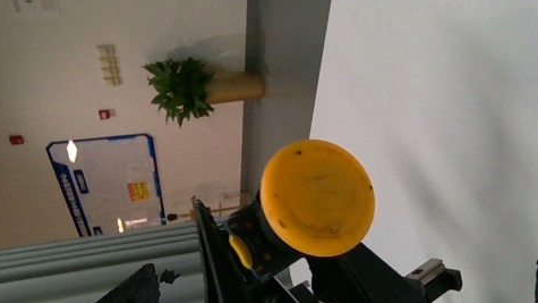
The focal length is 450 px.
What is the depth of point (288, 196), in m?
0.136
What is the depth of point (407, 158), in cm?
37.4
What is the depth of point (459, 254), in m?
0.323
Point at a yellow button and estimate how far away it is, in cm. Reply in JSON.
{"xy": [317, 193], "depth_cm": 13.9}
